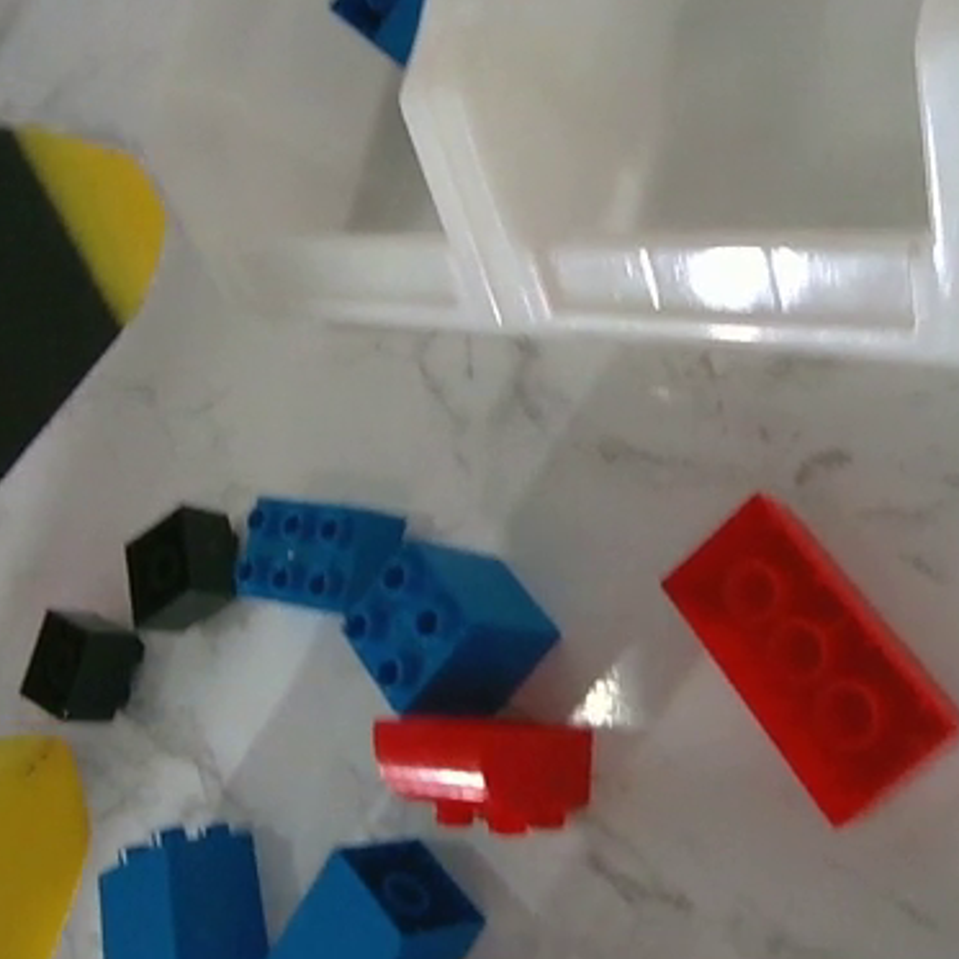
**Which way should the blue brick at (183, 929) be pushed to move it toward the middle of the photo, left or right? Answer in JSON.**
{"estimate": "right"}

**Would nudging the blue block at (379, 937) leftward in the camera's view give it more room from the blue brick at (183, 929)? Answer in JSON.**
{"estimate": "no"}

